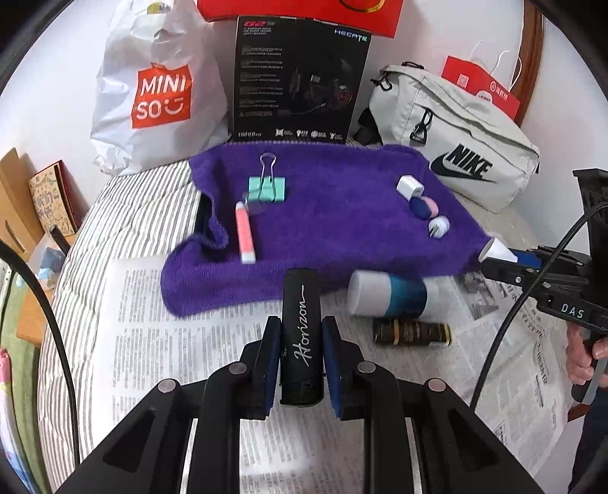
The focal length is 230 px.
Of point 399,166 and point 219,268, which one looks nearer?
point 219,268

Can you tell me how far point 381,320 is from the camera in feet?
0.59

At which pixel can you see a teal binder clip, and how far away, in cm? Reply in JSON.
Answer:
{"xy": [266, 186], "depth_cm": 25.5}

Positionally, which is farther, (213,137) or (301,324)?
(213,137)

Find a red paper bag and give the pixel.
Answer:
[483,89]

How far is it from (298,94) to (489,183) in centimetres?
38.0

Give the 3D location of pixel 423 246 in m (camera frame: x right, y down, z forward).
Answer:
(0.145, -0.021, 0.248)

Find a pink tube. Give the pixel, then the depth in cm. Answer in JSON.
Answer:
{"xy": [244, 231], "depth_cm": 20.7}

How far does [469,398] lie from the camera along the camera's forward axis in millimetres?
142

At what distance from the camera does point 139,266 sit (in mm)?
188

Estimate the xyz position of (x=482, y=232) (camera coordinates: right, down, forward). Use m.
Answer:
(0.237, -0.041, 0.235)

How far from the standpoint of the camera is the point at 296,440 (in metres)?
0.12

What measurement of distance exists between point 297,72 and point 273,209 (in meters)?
0.24

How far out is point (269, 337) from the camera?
9.9cm

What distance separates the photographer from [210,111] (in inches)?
10.89

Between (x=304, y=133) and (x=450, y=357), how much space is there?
401mm

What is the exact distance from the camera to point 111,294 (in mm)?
166

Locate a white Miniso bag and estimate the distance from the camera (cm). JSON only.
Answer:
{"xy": [159, 95], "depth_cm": 19.7}

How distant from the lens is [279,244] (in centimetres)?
22.4

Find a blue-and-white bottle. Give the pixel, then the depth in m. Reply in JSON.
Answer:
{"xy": [389, 294], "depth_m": 0.170}

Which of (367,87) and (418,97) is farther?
(367,87)

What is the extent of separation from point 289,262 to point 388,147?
0.31 m

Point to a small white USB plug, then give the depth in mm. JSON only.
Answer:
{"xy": [438, 227], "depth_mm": 250}
